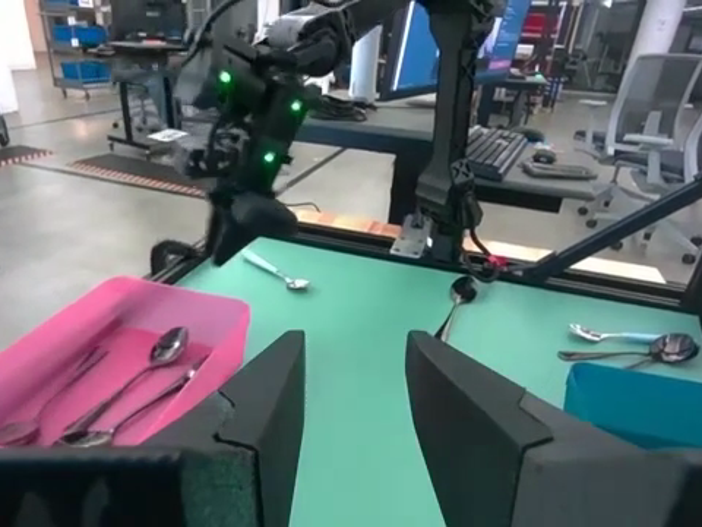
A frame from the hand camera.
I'm trying to tell which is farther from the camera, point (154, 214) or the pink tray at pixel (18, 385).
Answer:
Point (154, 214).
How far off is point (421, 109) from whoever took this picture? Round it.
Answer:
Roughly 1.4 m.
I want to know how far point (635, 344) is from the camera. Round it.
Answer:
Roughly 0.7 m.
Could you work out the distance between the pink tray at pixel (18, 385) and point (262, 234)? Round it.
Answer:
Roughly 0.3 m.
camera to point (619, 47) distance pls
Round it.
Answer:
Roughly 4.6 m.
Estimate depth: point (262, 234). Round it.
Answer:
Roughly 0.5 m.
How far is point (658, 28) from point (405, 212)? Round it.
Answer:
Roughly 4.3 m.
